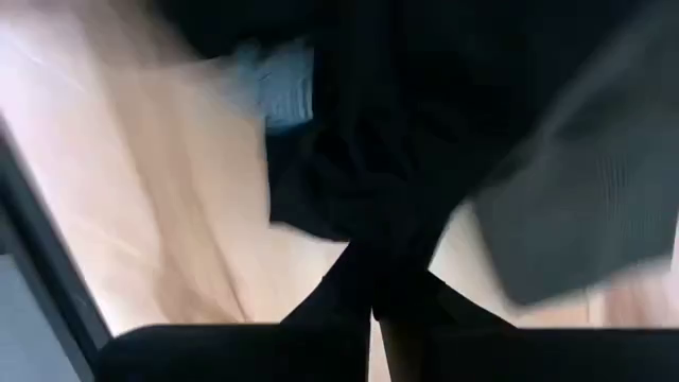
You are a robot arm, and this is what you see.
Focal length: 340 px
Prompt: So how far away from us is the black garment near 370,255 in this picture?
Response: 90 mm.

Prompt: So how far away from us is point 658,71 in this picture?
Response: 134 mm.

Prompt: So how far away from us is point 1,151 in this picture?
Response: 128 mm.

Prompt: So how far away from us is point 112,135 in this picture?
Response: 130 mm.

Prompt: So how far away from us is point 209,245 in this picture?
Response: 148 mm.

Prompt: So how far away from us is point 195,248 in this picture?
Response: 147 mm.

